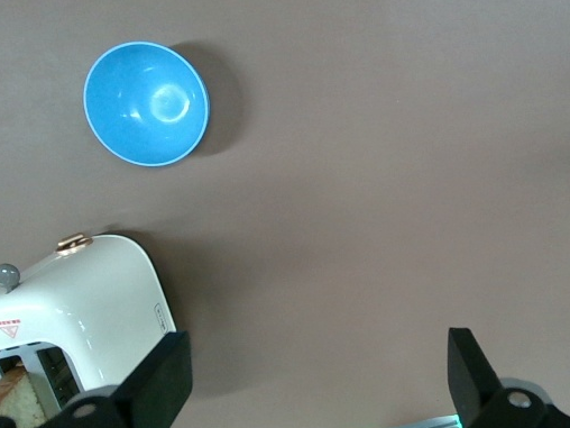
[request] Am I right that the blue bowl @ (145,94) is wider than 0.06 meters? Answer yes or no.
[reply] Yes
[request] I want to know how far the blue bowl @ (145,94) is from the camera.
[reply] That's 0.507 meters.
